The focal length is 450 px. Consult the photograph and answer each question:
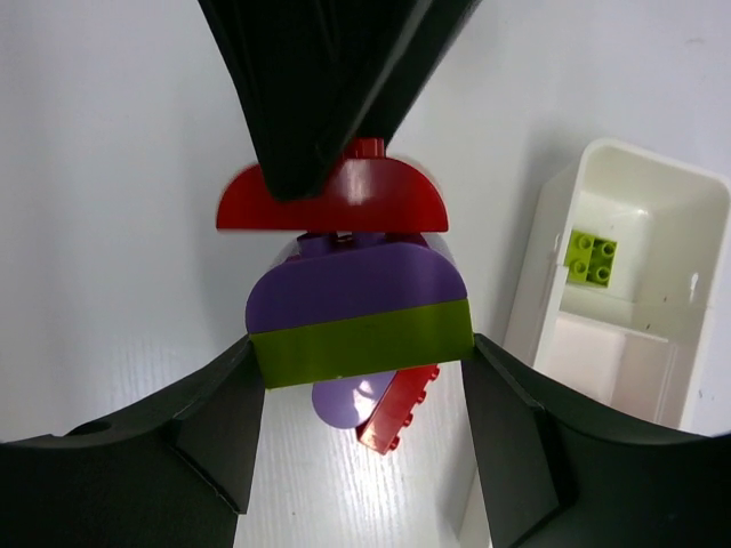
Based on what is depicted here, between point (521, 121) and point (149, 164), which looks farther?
point (521, 121)

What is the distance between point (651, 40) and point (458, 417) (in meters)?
0.296

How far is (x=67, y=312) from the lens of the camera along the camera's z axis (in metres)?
0.270

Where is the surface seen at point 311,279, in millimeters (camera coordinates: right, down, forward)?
(-17, 0, 124)

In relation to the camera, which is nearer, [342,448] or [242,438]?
[242,438]

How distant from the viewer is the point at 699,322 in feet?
0.827

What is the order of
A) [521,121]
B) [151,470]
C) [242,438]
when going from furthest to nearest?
[521,121] > [242,438] > [151,470]

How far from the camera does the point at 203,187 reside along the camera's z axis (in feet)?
0.919

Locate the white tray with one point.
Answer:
[538,285]

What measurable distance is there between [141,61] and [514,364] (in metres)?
0.291

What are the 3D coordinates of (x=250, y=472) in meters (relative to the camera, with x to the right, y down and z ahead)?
(-0.034, 0.053, 0.123)

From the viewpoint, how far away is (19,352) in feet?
0.875

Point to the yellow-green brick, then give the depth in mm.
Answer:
(360, 340), 126 mm

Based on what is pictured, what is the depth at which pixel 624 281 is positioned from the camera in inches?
12.04

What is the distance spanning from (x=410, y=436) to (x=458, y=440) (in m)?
0.032

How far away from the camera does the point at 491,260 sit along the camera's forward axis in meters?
0.299

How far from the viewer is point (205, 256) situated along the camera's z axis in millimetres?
279

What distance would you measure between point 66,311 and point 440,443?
24.7 centimetres

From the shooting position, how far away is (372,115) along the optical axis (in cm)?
13.2

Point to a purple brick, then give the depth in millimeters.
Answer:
(353, 285), 124 millimeters
